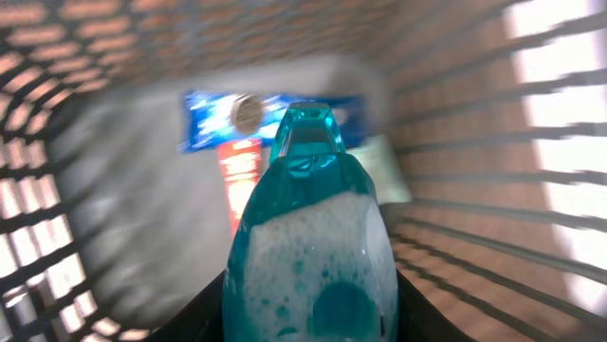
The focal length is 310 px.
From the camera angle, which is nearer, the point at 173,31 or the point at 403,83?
the point at 173,31

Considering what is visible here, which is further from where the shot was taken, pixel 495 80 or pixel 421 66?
pixel 421 66

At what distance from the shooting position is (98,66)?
0.24 metres

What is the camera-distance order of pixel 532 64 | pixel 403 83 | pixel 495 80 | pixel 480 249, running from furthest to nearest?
pixel 403 83
pixel 480 249
pixel 495 80
pixel 532 64

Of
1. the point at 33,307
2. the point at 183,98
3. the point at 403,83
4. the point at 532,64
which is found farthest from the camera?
the point at 403,83

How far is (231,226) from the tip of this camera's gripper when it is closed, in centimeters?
25.1

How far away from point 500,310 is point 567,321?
0.125 feet

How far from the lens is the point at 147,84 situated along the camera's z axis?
296 millimetres

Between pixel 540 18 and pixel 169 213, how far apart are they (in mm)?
354

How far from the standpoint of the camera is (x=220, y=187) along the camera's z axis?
33.0cm

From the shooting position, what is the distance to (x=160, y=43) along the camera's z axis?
0.23 m

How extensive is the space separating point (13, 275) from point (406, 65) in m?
0.38

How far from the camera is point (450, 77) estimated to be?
11.69 inches

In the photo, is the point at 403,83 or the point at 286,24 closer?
the point at 286,24

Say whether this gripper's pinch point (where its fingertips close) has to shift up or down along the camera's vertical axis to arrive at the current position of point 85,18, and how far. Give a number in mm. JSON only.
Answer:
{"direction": "up", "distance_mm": 126}

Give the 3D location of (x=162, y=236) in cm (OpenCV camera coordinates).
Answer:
(-14.5, 6.5, 31.0)

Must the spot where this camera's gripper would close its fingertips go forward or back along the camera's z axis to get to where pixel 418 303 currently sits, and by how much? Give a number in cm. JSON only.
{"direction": "back", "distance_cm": 2.7}

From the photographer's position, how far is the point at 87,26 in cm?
19.0

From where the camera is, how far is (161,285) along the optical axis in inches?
12.15

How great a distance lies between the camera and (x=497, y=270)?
0.26 m

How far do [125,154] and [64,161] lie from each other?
5.0cm

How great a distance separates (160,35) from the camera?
224 millimetres

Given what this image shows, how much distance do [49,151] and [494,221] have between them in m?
0.41

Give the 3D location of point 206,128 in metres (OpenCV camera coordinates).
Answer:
(-0.098, -0.042, 0.303)

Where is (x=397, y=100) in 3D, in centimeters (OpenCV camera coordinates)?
(11.0, -8.5, 36.9)

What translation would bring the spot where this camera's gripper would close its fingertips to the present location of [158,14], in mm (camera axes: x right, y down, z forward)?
(-96, -136, 105)

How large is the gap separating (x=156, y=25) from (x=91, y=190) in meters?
0.17
